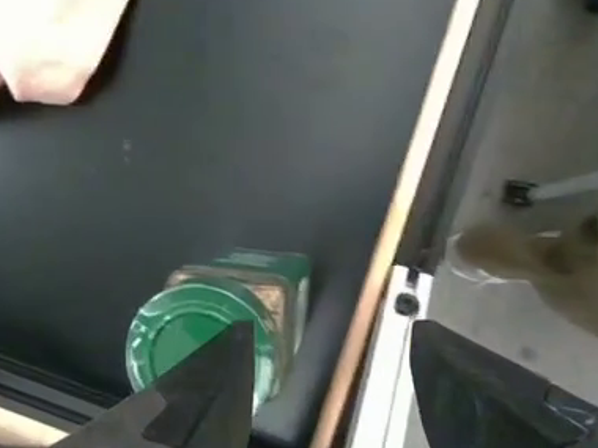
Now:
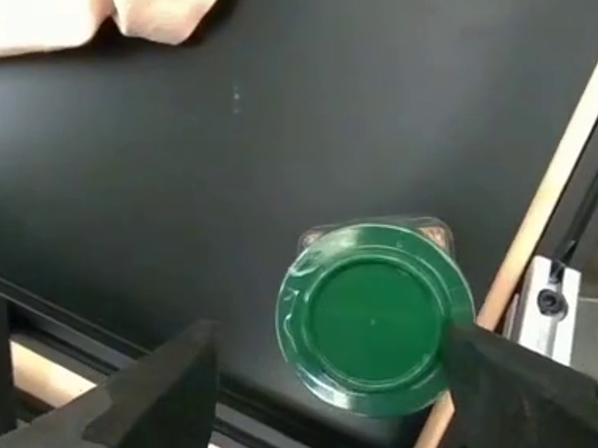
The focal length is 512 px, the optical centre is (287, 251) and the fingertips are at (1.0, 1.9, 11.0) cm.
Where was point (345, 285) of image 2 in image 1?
[178, 326]
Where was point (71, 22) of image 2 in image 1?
out of view
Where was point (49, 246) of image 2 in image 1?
out of view
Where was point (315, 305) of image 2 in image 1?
[156, 340]
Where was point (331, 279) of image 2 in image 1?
[169, 322]
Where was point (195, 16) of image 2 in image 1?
[80, 82]
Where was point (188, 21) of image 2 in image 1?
[74, 86]
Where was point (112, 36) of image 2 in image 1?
[10, 102]
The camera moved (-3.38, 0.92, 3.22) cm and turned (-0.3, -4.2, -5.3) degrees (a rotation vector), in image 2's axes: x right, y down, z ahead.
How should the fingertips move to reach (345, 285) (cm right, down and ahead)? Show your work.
Same point in image 1: (178, 326)
Lens distortion: small
Corrected for the turn = (178, 326) rotated by (0.3, 4.2, 5.3) degrees = (210, 314)
Shift in x = 210 - 345 = -135 px
Pixels from centre = 210 - 287 = -77 px
Depth = (focal length × move right - pixels from centre × move ahead) / shift = (512 × (-3.38) - (-77) × 3.22) / (-135) = (-1730.56 - (-247.94)) / (-135) = -1482.62 / (-135) = 11.0 cm
Right of the camera = (x - centre x) × depth / focal length = (345 - 287) × 11.0 / 512 = 1.2 cm
Down from the camera = (y - centre y) × depth / focal length = (285 - 251) × 11.0 / 512 = 0.7 cm
Offset = (right, down, depth) - fingertips = (1.2, 0.7, 11.0) - (1.0, 1.9, 11.0) = (0.2, -1.2, 0.0) cm
Between the fingers? maybe
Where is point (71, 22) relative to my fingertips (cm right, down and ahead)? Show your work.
Same point in image 1: out of view, so can't triangulate
Depth by eye ≈ 21.5 cm
Right of the camera ≈ -9.2 cm
Down from the camera ≈ -9.7 cm
Offset = (right, down, depth) - fingertips = (-9.2, -9.7, 21.5) - (1.0, 1.9, 11.0) = (-10.2, -11.6, 10.5) cm
Between the fingers? no
